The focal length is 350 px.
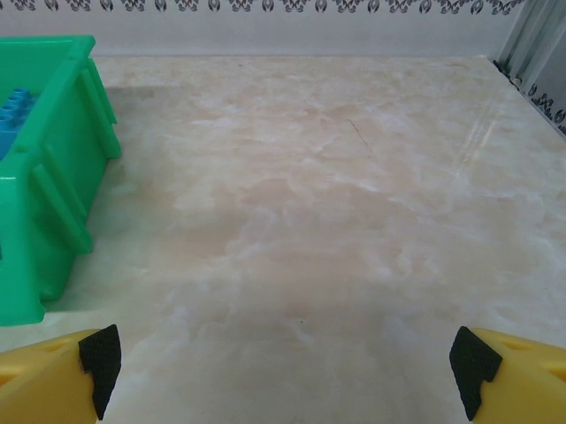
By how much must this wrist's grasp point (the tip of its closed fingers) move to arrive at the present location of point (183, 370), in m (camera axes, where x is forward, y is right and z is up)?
(0.072, -0.048, -0.039)

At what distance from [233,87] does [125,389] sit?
0.28m

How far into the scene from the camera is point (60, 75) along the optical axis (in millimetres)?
194

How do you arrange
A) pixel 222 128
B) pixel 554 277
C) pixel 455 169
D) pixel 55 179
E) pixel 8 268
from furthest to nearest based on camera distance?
pixel 222 128
pixel 455 169
pixel 554 277
pixel 55 179
pixel 8 268

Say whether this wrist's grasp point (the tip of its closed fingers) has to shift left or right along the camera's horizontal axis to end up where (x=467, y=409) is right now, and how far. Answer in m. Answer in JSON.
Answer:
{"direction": "right", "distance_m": 0.046}

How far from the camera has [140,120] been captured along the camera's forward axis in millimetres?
304

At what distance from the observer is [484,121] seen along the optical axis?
315mm

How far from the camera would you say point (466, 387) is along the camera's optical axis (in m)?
0.09

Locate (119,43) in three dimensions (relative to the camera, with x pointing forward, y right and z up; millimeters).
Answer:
(404, -192, 202)

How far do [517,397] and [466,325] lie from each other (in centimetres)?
12.8

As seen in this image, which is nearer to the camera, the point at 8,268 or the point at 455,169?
the point at 8,268

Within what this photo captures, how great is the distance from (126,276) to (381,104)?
266mm

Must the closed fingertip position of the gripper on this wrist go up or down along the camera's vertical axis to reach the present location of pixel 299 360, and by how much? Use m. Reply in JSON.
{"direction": "down", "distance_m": 0.036}

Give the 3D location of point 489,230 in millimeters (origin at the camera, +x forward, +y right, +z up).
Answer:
(227, 136, -10)

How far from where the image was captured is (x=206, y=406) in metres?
0.15

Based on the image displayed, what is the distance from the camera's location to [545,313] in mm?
189

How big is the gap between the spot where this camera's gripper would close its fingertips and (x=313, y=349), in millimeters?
87

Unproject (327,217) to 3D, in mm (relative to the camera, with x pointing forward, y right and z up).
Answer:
(233, 30, -1)

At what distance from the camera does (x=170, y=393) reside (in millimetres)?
159

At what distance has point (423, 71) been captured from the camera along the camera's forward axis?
37.8 centimetres

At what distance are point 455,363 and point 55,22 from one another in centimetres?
49.0

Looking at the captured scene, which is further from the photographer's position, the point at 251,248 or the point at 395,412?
the point at 251,248

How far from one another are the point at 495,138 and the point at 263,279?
241 millimetres

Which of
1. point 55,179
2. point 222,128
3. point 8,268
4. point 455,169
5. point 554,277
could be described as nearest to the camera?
point 8,268

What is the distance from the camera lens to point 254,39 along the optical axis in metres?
0.41

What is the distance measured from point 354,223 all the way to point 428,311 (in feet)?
0.23

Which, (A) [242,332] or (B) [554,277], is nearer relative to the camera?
(A) [242,332]
